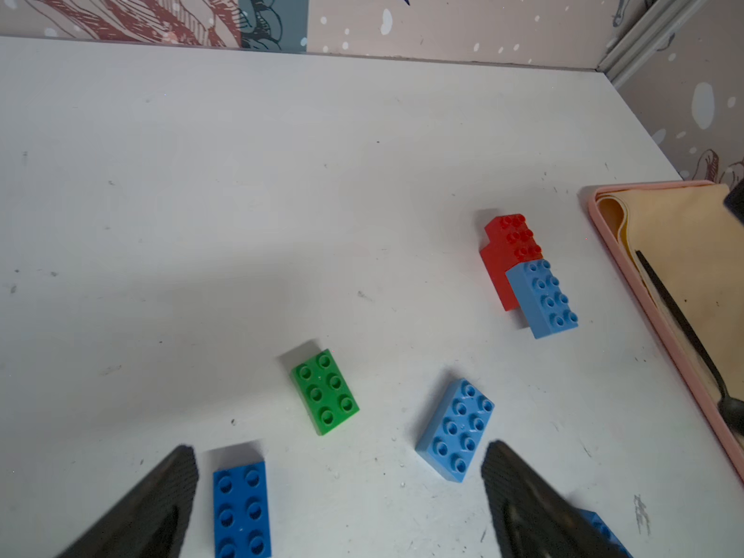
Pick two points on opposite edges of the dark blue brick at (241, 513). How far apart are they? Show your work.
Real size ~ 3.1 cm
Edge pixels: (213, 515), (268, 512)
Size in pixels = sqrt((268 - 213)**2 + (515 - 512)**2) = 55 px
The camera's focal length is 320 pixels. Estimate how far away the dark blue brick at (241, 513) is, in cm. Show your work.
Depth = focal length * real size / size in pixels = 320 * 3.1 / 55 = 18.0 cm
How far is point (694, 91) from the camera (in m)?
0.504
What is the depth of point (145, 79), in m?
0.336
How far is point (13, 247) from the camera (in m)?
0.242
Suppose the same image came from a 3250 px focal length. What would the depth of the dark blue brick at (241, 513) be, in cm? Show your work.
Depth = focal length * real size / size in pixels = 3250 * 3.1 / 55 = 183.2 cm
